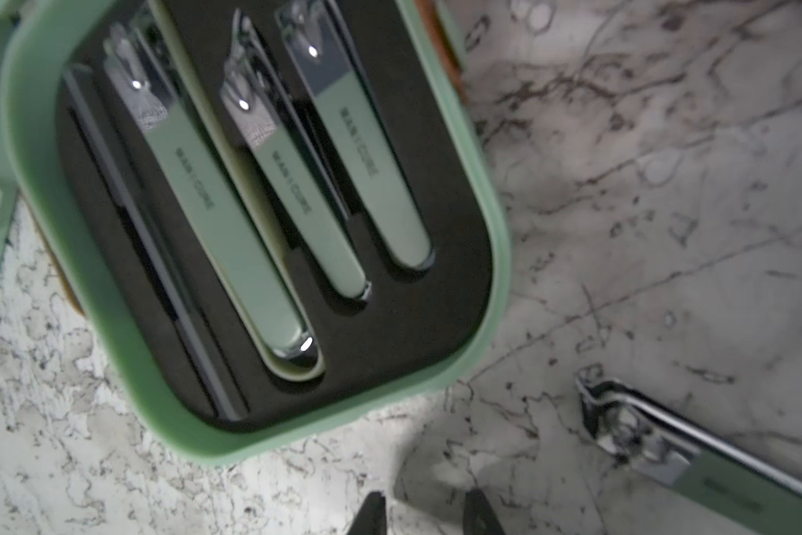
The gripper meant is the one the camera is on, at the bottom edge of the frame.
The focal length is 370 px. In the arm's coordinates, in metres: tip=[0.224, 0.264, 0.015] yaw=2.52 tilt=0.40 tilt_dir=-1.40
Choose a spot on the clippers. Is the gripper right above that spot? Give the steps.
Clippers: at (307, 219)
Going straight down, the gripper lands at: (435, 504)
Error right in the image ~ -0.026 m
Error up in the image ~ 0.070 m
Image right, in the arm's axes = (cos(yaw), sin(yaw)) = (cos(2.52), sin(2.52)) = (-0.813, 0.582)
Image up, in the arm's axes = (-sin(yaw), cos(yaw)) = (-0.582, -0.813)
Move = error right * image right + error up * image up = -0.026 * (-0.813, 0.582) + 0.070 * (-0.582, -0.813) = (-0.020, -0.072) m
Goal = tip + move = (0.224, 0.264) + (-0.020, -0.072) = (0.204, 0.192) m
Distance to move = sqrt((-0.020)**2 + (-0.072)**2) = 0.075 m
Lined up (within 0.02 m)? 0.075 >= 0.02, so no
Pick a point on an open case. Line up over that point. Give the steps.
Open case: at (313, 421)
Going straight down, the gripper lands at: (435, 504)
Error right in the image ~ -0.027 m
Error up in the image ~ 0.025 m
Image right, in the arm's axes = (cos(yaw), sin(yaw)) = (cos(2.52), sin(2.52)) = (-0.813, 0.582)
Image up, in the arm's axes = (-sin(yaw), cos(yaw)) = (-0.582, -0.813)
Move = error right * image right + error up * image up = -0.027 * (-0.813, 0.582) + 0.025 * (-0.582, -0.813) = (0.007, -0.036) m
Goal = tip + move = (0.224, 0.264) + (0.007, -0.036) = (0.231, 0.228) m
Distance to move = sqrt(0.007**2 + (-0.036)**2) = 0.037 m
Lined up to begin with (within 0.02 m)? 0.037 >= 0.02, so no
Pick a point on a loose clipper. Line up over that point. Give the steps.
Loose clipper: at (736, 490)
Going straight down, the gripper lands at: (435, 504)
Error right in the image ~ 0.063 m
Error up in the image ~ 0.022 m
Image right, in the arm's axes = (cos(yaw), sin(yaw)) = (cos(2.52), sin(2.52)) = (-0.813, 0.582)
Image up, in the arm's axes = (-sin(yaw), cos(yaw)) = (-0.582, -0.813)
Move = error right * image right + error up * image up = 0.063 * (-0.813, 0.582) + 0.022 * (-0.582, -0.813) = (-0.064, 0.019) m
Goal = tip + move = (0.224, 0.264) + (-0.064, 0.019) = (0.160, 0.283) m
Distance to move = sqrt((-0.064)**2 + 0.019**2) = 0.067 m
Lined up to begin with (within 0.02 m)? 0.067 >= 0.02, so no
